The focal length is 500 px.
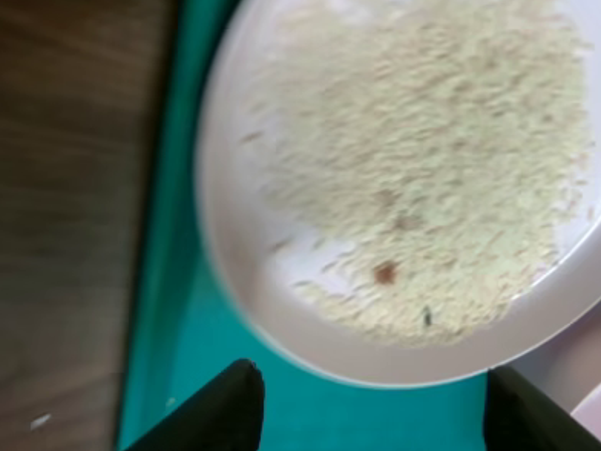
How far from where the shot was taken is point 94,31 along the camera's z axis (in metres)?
0.132

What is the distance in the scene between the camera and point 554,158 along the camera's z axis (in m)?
0.173

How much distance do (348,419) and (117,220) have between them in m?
0.139

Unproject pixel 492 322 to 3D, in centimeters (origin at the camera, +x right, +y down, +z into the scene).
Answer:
(8.4, 4.3, 20.9)

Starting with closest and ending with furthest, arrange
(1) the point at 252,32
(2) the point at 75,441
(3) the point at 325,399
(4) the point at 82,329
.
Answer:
(1) the point at 252,32, (4) the point at 82,329, (2) the point at 75,441, (3) the point at 325,399

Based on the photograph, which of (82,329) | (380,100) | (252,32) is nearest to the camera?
(252,32)

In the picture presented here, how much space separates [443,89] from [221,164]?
0.071 metres

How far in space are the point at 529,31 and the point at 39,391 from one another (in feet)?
0.659

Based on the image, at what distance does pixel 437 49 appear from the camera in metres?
0.143

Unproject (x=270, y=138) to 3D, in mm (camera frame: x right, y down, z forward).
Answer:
(-8, -25, 144)

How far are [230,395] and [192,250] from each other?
0.089m

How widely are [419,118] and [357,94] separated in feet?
0.072

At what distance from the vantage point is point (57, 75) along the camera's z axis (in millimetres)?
135

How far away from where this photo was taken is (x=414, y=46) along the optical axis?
14.2cm

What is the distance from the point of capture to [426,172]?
161 mm

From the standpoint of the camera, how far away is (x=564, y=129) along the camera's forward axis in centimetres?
16.9

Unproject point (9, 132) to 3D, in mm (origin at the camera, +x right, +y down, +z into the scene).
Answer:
(-74, -24, 139)

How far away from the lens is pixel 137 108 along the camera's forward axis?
14.3 centimetres

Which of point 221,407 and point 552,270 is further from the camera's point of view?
point 552,270

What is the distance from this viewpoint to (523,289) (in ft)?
0.686

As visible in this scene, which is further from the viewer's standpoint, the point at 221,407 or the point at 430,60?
the point at 430,60

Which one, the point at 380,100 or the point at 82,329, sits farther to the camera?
the point at 82,329

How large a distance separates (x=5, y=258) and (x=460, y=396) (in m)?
0.202
